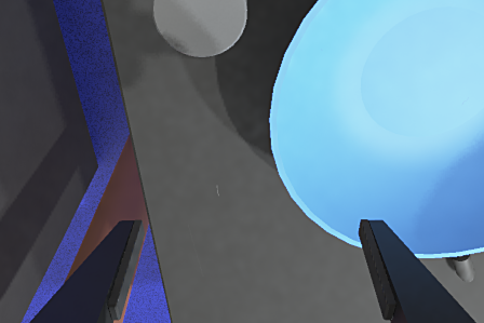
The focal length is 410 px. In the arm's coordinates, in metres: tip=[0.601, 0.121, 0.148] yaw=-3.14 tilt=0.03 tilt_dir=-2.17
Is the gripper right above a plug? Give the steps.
Plug: at (464, 267)
Going straight down, the gripper lands at: (246, 84)
Offset right in the picture ≈ 0.144 m
Offset up in the picture ≈ -0.131 m
Picture right, in the arm's axes = (cos(yaw), sin(yaw)) = (cos(-3.14), sin(-3.14)) = (-1.000, -0.002)
Picture up, in the arm's axes = (-sin(yaw), cos(yaw)) = (0.002, -1.000)
Move = offset right * picture right + offset up * picture up = 0.144 * (-1.000, -0.002) + (-0.131) * (0.002, -1.000) = (-0.144, 0.131) m
Target = tip + move = (0.601, 0.121) + (-0.144, 0.131) = (0.457, 0.252) m
Distance to move = sqrt((-0.144)^2 + 0.131^2) = 0.195 m
Lined up (within 0.02 m)? 0.195 >= 0.02, so no
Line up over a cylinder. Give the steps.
Cylinder: at (202, 1)
Going straight down, the gripper lands at: (246, 84)
Offset right in the picture ≈ -0.015 m
Offset up in the picture ≈ 0.059 m
Picture right, in the arm's axes = (cos(yaw), sin(yaw)) = (cos(-3.14), sin(-3.14)) = (-1.000, -0.002)
Picture up, in the arm's axes = (-sin(yaw), cos(yaw)) = (0.002, -1.000)
Move = offset right * picture right + offset up * picture up = -0.015 * (-1.000, -0.002) + 0.059 * (0.002, -1.000) = (0.015, -0.059) m
Target = tip + move = (0.601, 0.121) + (0.015, -0.059) = (0.616, 0.062) m
Distance to move = sqrt(0.015^2 + (-0.059)^2) = 0.061 m
Lined up before moving (within 0.02 m)? 0.061 >= 0.02, so no
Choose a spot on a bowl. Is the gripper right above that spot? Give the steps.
Bowl: at (427, 84)
Going straight down, the gripper lands at: (246, 84)
Offset right in the picture ≈ 0.095 m
Offset up in the picture ≈ 0.000 m
Picture right, in the arm's axes = (cos(yaw), sin(yaw)) = (cos(-3.14), sin(-3.14)) = (-1.000, -0.002)
Picture up, in the arm's axes = (-sin(yaw), cos(yaw)) = (0.002, -1.000)
Move = offset right * picture right + offset up * picture up = 0.095 * (-1.000, -0.002) + 0.000 * (0.002, -1.000) = (-0.095, 0.000) m
Target = tip + move = (0.601, 0.121) + (-0.095, 0.000) = (0.506, 0.121) m
Distance to move = sqrt((-0.095)^2 + 0.000^2) = 0.095 m
Lined up (within 0.02 m)? 0.095 >= 0.02, so no
